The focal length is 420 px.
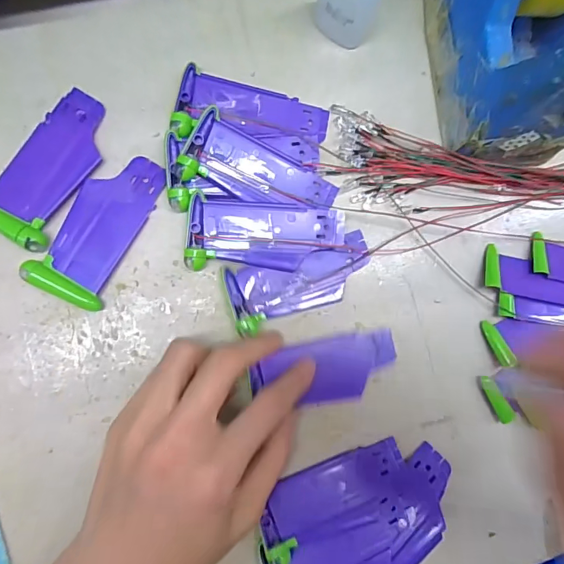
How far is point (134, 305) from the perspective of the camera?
0.242 meters

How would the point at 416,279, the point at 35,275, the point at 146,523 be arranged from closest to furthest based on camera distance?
the point at 146,523
the point at 35,275
the point at 416,279

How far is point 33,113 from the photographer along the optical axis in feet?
0.805

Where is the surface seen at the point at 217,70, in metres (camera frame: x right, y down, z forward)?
(-0.039, -0.128, 0.253)

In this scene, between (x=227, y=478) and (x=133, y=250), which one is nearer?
(x=227, y=478)

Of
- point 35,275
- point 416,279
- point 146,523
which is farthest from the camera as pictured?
point 416,279

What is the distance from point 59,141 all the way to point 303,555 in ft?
0.878

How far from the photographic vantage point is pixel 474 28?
23.4 centimetres

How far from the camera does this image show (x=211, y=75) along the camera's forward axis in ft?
0.826

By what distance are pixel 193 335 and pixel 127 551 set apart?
106 mm

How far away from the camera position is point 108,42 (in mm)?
250

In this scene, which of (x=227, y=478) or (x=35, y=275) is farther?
(x=35, y=275)

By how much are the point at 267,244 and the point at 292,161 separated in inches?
2.08

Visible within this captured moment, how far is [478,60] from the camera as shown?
0.763ft

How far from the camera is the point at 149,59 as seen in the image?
25.1cm

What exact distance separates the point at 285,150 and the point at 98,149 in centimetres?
10.8

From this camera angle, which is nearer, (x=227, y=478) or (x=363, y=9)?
(x=227, y=478)

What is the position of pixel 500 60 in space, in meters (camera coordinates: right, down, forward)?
(0.118, -0.119, 0.222)

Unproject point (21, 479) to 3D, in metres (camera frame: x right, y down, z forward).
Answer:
(-0.138, 0.105, 0.225)

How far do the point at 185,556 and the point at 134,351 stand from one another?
4.18 inches

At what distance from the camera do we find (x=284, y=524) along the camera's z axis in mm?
234

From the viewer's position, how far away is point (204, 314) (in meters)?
0.246

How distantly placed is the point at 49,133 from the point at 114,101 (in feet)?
0.133
